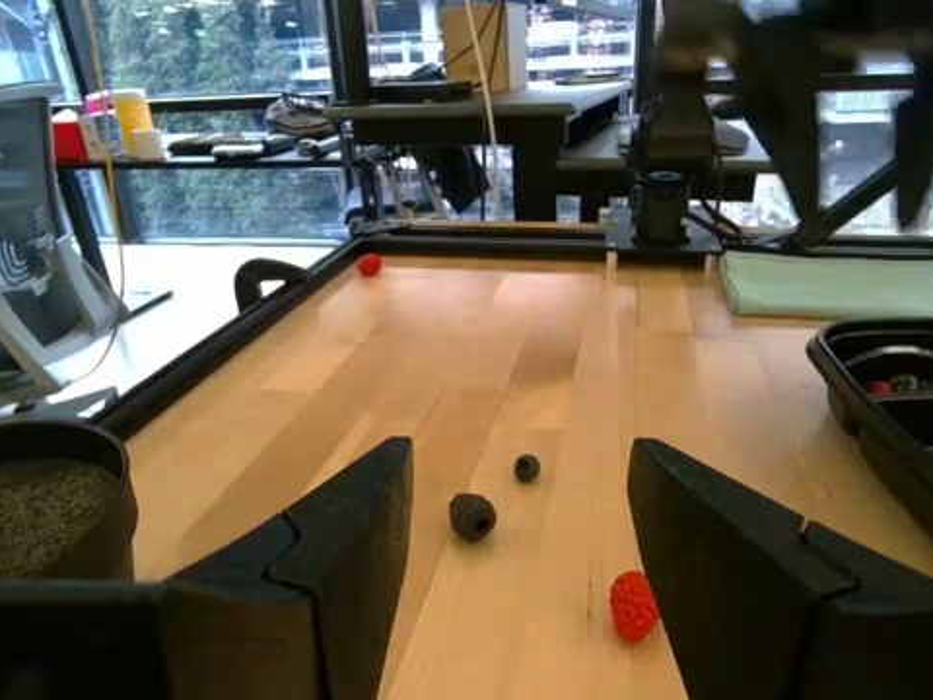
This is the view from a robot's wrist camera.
Gripper shoves the red raspberry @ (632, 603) sideways, camera view: which way does it go, right or left?
Answer:
Right
If the image were mistakenly rotated a full 360 degrees, which side of centre would the red raspberry land on, left or right?
Answer:
Right
